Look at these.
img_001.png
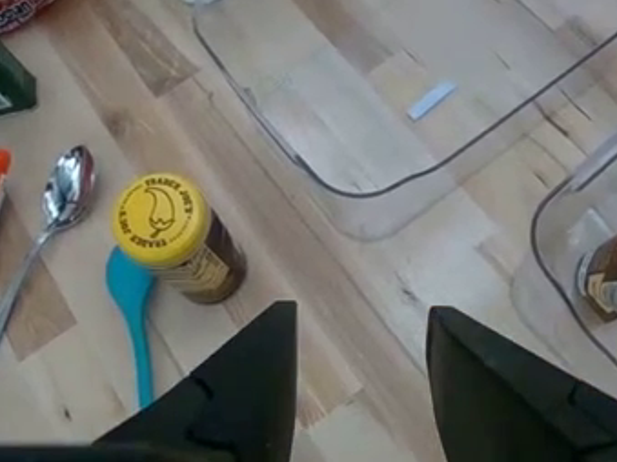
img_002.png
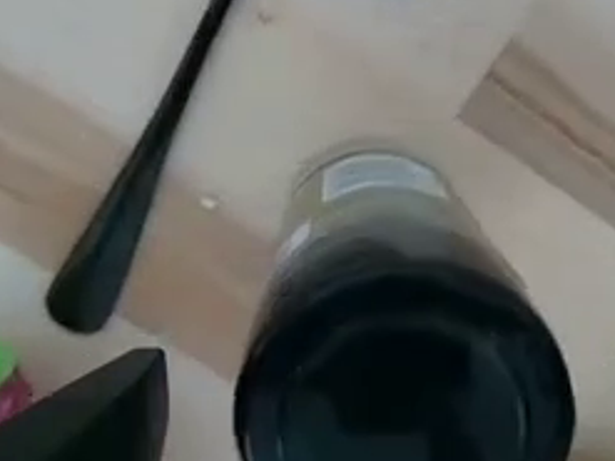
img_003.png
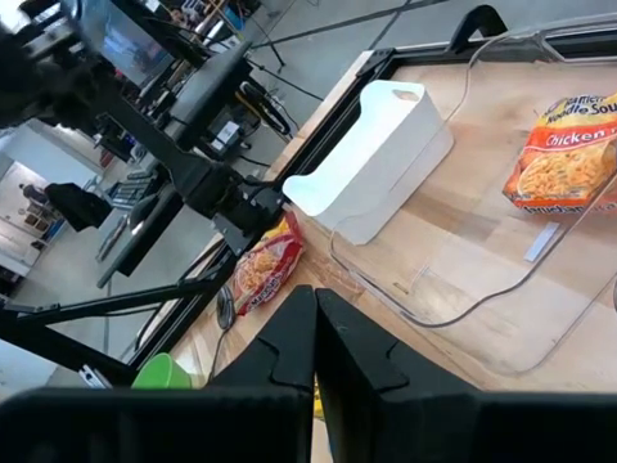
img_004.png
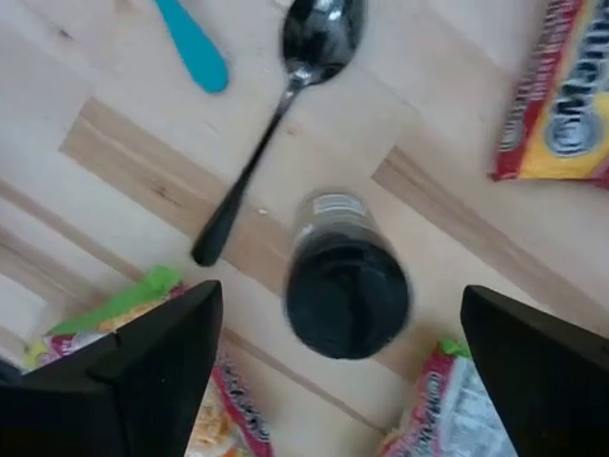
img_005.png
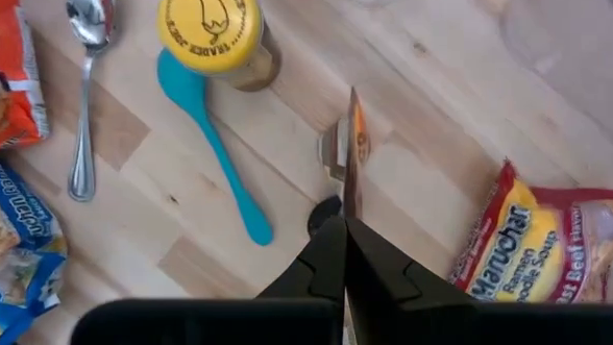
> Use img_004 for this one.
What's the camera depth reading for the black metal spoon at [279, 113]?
22.3 cm.
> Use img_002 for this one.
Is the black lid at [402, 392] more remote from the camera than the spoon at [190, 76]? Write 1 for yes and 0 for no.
0
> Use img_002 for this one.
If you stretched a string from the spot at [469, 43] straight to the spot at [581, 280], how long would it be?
6.7 cm.
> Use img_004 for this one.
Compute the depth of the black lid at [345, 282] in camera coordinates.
13.6 cm.
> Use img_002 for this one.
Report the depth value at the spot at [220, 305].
21.0 cm.
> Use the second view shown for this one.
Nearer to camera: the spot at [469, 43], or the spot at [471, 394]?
The spot at [471, 394].
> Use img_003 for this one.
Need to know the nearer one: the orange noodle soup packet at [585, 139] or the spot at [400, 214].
The orange noodle soup packet at [585, 139].
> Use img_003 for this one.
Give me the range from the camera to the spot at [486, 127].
49.2 cm.
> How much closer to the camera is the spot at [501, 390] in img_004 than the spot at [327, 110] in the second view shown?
11.1 cm.
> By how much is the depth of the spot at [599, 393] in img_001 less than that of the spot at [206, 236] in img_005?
21.8 cm.
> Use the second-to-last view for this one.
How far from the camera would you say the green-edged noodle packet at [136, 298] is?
22.3 cm.
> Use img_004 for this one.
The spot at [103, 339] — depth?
7.1 cm.
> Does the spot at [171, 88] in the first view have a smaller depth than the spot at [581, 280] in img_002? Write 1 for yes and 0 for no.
0
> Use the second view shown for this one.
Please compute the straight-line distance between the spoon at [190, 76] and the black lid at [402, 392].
11.7 cm.
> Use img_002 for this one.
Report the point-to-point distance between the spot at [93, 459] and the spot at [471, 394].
4.6 cm.
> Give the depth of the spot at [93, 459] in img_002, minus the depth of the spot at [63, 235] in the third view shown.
-430.1 cm.
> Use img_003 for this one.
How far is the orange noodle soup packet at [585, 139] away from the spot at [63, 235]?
499.0 cm.
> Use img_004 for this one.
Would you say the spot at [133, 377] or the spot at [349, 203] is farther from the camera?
The spot at [349, 203].
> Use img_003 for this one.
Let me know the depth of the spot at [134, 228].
116.1 cm.
